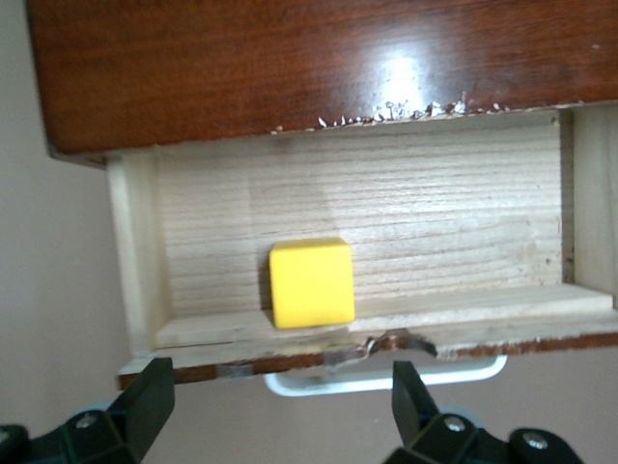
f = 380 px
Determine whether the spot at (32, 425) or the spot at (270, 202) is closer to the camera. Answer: the spot at (270, 202)
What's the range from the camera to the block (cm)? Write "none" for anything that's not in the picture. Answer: 22.9 centimeters
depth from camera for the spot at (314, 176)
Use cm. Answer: 27.2 centimeters
